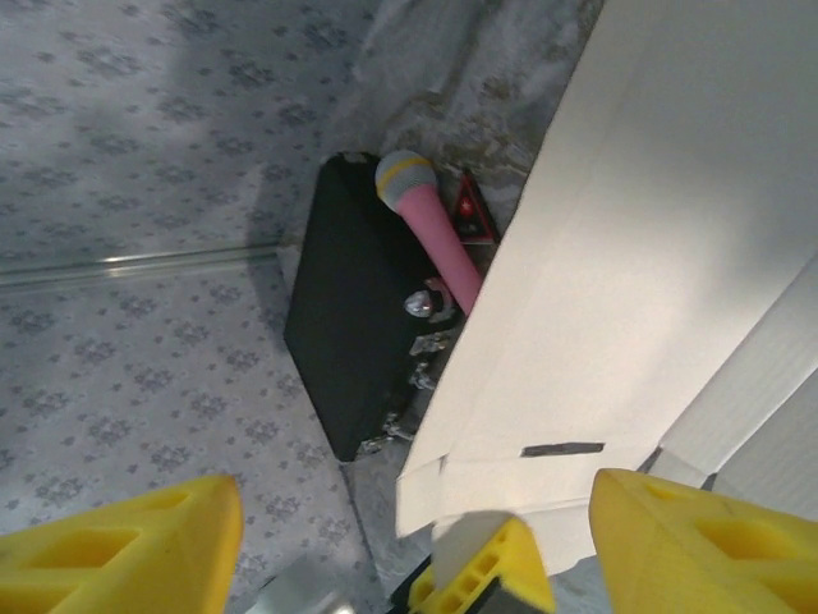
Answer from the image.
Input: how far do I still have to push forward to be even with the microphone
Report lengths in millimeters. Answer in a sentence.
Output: For the fingertips to be even with the microphone, the arm must advance 351 mm.
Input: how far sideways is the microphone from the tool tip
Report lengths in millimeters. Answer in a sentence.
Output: The sideways correction needed to align the end effector with the microphone is 5 mm to the left.
